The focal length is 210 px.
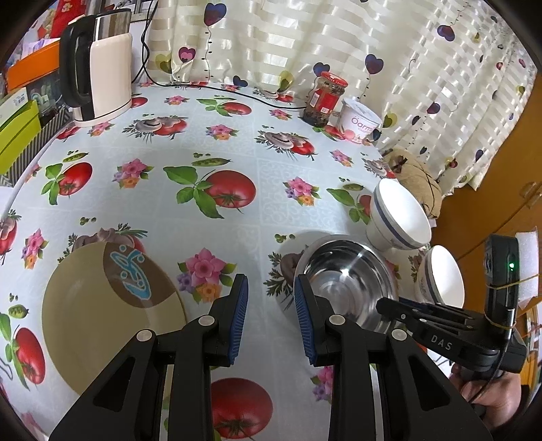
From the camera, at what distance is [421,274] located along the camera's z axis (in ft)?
0.766

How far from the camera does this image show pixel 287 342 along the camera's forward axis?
7.12 inches

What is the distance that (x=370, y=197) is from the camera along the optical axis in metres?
0.349

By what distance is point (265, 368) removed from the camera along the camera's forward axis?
0.529 feet

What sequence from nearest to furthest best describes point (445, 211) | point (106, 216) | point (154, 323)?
point (154, 323), point (106, 216), point (445, 211)

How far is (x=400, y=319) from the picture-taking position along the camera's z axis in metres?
0.157

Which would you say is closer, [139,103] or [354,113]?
[139,103]

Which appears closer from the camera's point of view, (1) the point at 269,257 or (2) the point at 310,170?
(1) the point at 269,257

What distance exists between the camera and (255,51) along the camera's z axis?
0.373m

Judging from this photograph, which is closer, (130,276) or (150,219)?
(130,276)

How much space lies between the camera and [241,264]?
0.212m

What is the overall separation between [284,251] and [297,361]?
122 mm

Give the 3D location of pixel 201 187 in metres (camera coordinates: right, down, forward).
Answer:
(-0.086, -0.052, 0.253)

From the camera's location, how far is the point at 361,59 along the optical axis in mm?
405

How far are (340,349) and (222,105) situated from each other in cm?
47.4

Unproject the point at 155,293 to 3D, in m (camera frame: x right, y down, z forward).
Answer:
(-0.092, 0.053, 0.144)

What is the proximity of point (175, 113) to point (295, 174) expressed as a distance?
265 millimetres

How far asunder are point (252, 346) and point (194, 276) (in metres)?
0.087

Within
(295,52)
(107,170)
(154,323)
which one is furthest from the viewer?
(295,52)

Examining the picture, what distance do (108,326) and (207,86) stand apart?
560mm

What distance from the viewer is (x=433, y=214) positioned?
0.570 m

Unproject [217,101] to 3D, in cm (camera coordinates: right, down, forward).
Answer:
(-11.8, -28.7, 40.3)

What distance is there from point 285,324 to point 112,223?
220 mm
